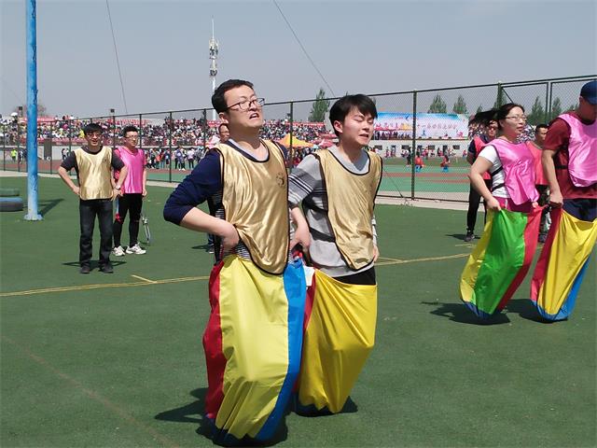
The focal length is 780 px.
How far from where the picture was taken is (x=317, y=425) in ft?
14.1

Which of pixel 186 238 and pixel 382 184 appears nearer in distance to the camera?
pixel 186 238

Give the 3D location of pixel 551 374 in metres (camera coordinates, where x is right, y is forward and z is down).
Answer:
(1.74, 5.34, 1.04)

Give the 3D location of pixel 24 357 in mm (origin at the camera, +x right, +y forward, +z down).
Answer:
(-1997, 5660, 976)

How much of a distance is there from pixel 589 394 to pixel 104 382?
10.2ft

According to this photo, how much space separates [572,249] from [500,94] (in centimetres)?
1335

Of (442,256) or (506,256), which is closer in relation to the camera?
(506,256)

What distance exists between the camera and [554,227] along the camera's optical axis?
269 inches

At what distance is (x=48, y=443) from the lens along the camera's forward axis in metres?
4.05

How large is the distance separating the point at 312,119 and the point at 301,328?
26.4m

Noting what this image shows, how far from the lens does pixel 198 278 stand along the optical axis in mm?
9117

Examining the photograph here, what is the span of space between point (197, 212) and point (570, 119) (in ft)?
13.7

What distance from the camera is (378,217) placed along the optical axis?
16594 millimetres

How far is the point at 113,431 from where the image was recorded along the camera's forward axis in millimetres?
4211

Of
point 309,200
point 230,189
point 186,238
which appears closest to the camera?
point 230,189

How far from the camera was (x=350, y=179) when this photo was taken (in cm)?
441

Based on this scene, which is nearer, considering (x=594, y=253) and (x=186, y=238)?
(x=594, y=253)

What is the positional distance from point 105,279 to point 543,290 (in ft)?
16.1

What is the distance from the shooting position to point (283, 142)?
103 ft

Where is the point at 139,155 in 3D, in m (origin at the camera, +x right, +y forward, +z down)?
(-2.40, 11.70, -1.03)

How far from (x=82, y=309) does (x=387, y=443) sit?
4.16 meters

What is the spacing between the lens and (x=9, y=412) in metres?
4.53

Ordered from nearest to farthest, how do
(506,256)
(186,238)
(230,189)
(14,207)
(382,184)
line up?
(230,189), (506,256), (186,238), (14,207), (382,184)
